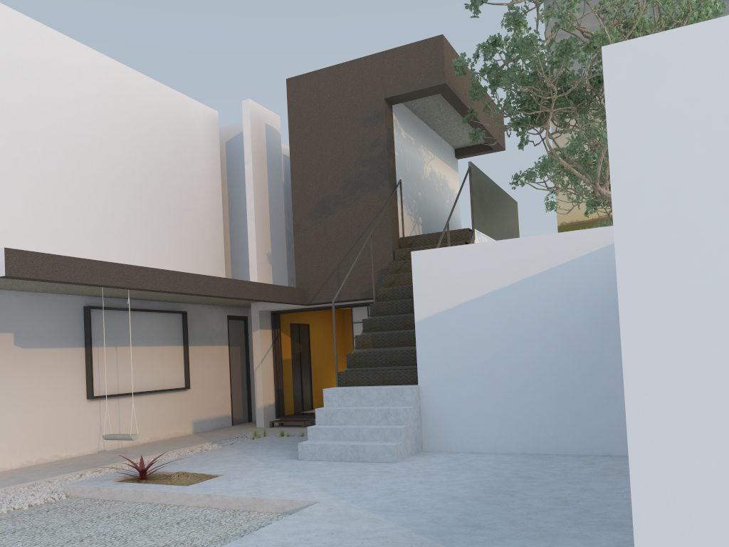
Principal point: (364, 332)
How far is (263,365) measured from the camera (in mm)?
11007

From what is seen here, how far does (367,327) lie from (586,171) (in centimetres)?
399

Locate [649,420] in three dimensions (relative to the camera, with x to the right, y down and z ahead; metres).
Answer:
(1.06, 0.33, 2.34)

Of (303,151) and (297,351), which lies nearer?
(303,151)

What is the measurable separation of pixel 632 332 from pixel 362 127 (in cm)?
815

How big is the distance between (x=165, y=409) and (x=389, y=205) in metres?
4.76

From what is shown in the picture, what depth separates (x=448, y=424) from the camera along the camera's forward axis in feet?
22.6

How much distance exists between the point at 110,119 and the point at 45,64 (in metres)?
1.13

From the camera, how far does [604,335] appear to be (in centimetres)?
619

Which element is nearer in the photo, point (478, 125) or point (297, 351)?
point (478, 125)

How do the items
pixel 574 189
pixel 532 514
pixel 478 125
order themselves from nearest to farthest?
pixel 532 514, pixel 478 125, pixel 574 189

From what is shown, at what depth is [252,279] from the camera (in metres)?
11.1

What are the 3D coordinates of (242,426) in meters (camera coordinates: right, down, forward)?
(-2.20, 1.68, 11.31)

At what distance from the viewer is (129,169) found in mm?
9606

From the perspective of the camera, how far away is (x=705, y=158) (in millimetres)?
2268

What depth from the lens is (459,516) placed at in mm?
4175

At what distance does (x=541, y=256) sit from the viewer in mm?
6468

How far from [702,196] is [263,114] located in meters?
10.3

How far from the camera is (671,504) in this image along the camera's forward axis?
231cm

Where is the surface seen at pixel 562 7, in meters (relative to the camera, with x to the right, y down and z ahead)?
(2.44, -4.00, 7.74)

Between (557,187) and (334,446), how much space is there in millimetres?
5345

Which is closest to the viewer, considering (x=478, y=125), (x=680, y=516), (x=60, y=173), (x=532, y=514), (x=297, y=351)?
(x=680, y=516)

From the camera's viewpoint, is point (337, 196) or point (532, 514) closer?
point (532, 514)
